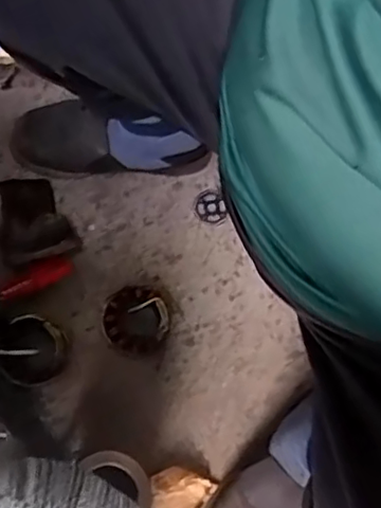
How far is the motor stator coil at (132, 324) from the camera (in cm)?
78.9
